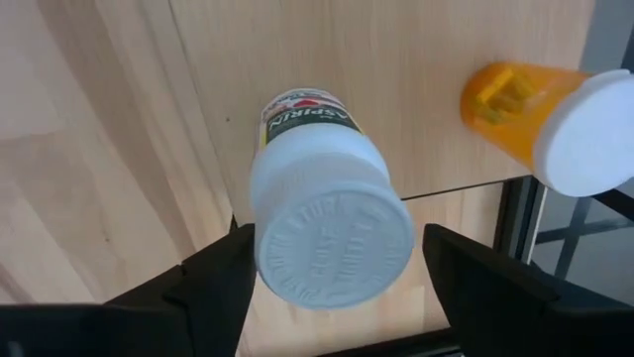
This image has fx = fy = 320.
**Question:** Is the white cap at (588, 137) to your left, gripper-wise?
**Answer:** No.

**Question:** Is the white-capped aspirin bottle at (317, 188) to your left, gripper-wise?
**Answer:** Yes.

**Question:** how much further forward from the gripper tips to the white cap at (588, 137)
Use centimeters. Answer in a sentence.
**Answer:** The gripper's remaining advance to be level with the white cap at (588, 137) is 2.0 centimeters.

